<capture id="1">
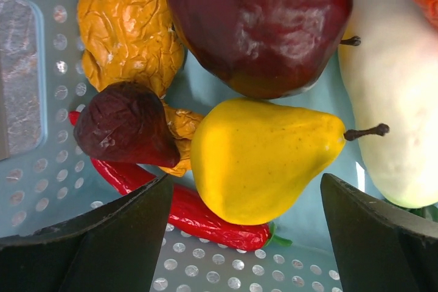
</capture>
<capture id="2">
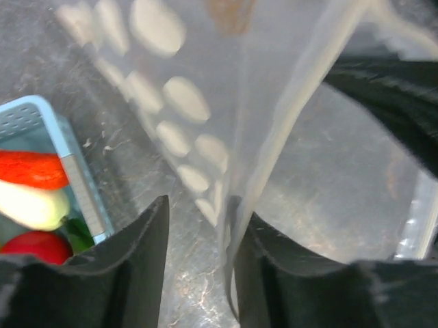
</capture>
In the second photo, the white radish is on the left.
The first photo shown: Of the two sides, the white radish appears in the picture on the right.
